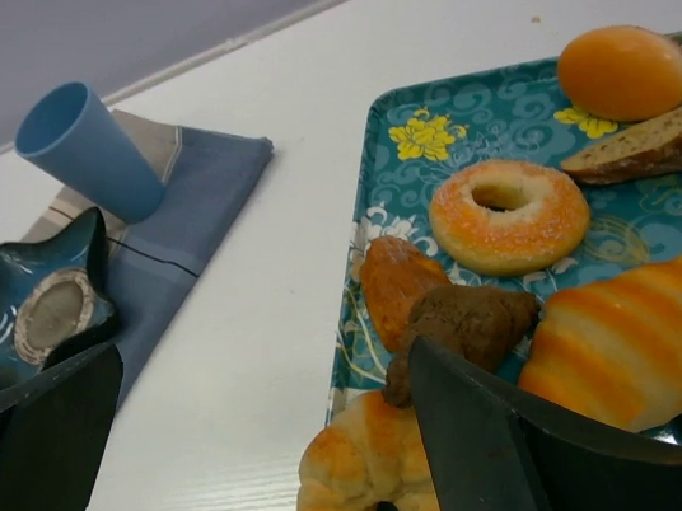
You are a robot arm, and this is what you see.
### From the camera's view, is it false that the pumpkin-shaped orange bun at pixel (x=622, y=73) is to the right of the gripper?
no

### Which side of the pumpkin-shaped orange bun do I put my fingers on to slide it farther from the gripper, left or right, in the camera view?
left

